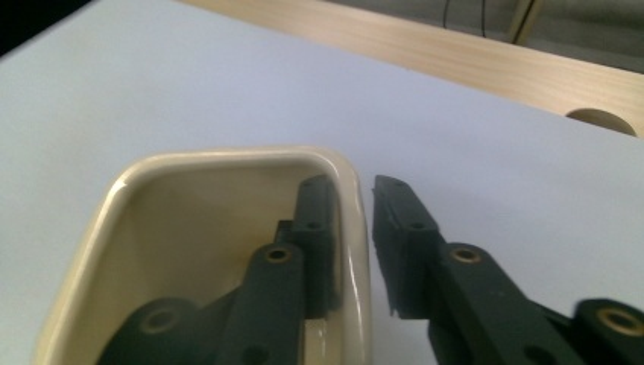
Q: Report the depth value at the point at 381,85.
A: 10.7 inches.
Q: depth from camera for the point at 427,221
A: 3.0 inches.
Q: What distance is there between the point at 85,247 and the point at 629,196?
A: 10.7 inches.
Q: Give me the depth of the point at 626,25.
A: 49.8 inches.
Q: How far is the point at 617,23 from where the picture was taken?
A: 50.3 inches.
